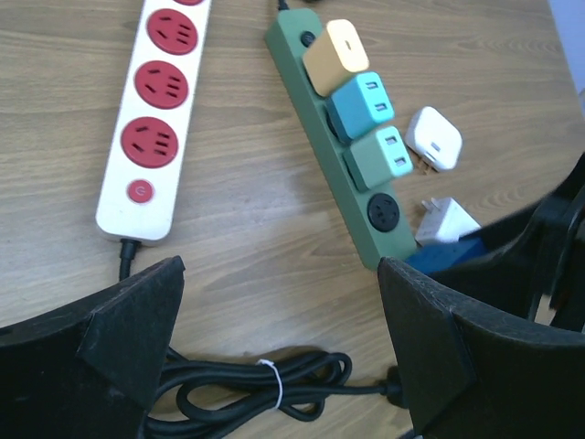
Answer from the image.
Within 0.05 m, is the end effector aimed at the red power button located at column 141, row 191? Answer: No
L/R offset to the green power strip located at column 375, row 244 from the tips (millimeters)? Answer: 77 mm to the right
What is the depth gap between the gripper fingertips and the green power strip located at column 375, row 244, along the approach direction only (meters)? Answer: Roughly 0.103 m
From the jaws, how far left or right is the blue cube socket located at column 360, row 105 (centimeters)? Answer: 5.7 cm to the right
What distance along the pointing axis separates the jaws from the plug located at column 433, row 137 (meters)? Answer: Roughly 0.238 m
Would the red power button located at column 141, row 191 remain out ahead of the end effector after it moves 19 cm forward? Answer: No
